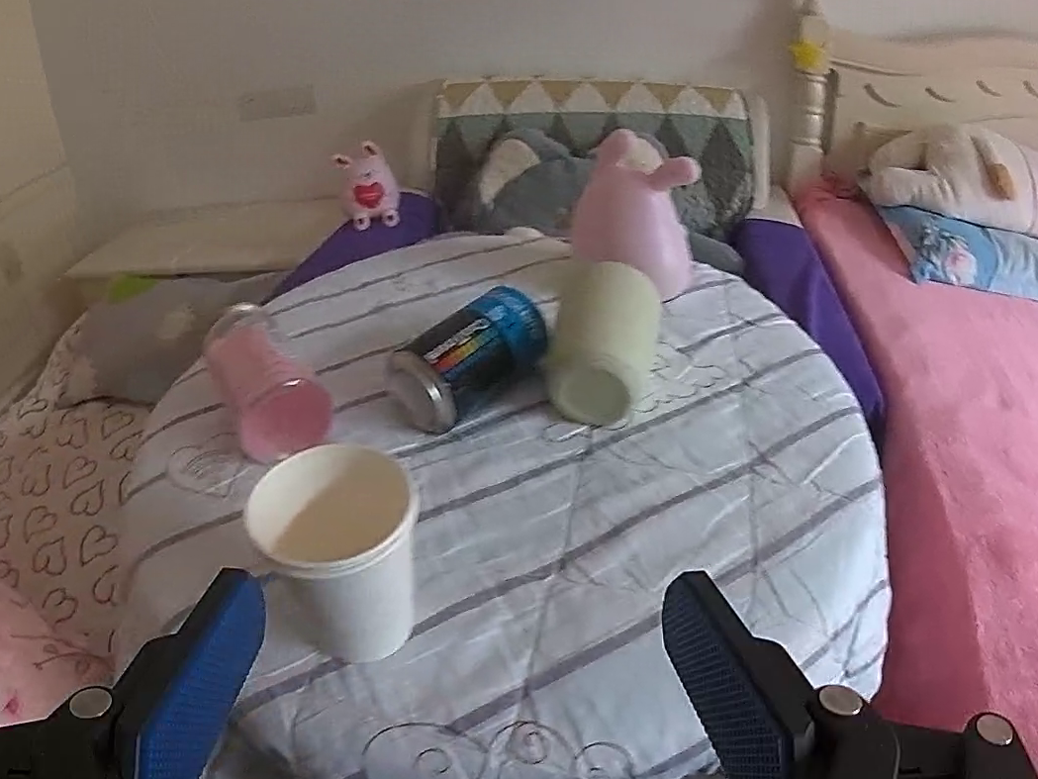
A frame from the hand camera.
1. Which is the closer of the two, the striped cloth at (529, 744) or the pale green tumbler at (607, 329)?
striped cloth
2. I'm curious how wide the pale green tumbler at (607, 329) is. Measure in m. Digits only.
0.069
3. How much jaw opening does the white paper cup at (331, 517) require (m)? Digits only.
0.056
